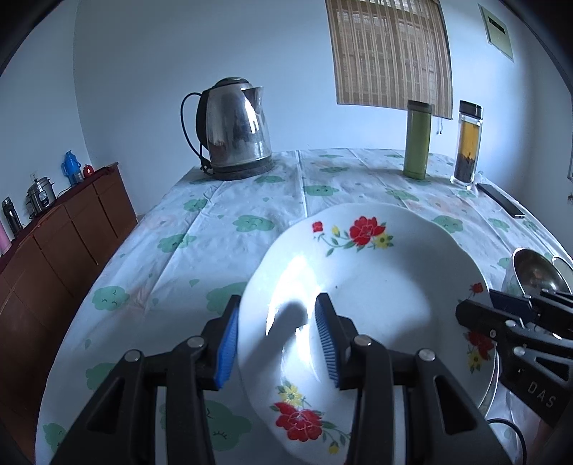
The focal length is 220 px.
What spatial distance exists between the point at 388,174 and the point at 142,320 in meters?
0.53

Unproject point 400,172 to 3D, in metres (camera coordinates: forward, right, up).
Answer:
(0.453, 0.293, 0.174)

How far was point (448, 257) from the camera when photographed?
0.13m

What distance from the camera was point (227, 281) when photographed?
22.7cm

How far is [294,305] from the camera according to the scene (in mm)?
127

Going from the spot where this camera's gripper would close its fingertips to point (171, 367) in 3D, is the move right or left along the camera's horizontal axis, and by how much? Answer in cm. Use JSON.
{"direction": "left", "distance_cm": 3.6}

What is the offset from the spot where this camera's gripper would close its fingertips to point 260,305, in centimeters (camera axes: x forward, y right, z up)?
(-2.1, -1.0, 0.4)

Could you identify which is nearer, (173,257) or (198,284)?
(198,284)

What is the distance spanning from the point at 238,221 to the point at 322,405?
0.28 m

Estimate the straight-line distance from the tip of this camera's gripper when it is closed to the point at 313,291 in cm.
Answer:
2.4

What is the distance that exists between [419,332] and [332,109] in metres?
1.76

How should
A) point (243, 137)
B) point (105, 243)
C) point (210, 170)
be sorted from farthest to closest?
point (105, 243)
point (210, 170)
point (243, 137)

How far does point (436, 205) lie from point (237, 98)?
46.3cm

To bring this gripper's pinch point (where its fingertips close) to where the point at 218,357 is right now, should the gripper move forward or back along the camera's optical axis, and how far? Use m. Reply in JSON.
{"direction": "back", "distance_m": 0.060}

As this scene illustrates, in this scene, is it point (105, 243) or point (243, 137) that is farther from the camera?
point (105, 243)

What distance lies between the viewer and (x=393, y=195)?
351 millimetres

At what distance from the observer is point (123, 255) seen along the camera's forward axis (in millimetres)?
284

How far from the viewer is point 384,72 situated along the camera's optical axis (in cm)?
121.3

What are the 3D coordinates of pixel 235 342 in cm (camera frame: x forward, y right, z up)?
(9.1, -2.0, -4.5)

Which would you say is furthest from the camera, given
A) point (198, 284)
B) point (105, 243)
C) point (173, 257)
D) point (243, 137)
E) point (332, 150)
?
point (105, 243)

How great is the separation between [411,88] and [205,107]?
1.82m

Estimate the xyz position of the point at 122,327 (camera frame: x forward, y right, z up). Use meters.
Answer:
(0.179, -0.169, -0.089)

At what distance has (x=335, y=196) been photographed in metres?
0.36

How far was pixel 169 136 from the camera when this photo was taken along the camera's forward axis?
1570 mm

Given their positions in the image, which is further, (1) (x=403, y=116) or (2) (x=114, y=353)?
(1) (x=403, y=116)

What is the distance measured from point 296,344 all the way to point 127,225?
2.42 metres

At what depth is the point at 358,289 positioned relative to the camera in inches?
5.59
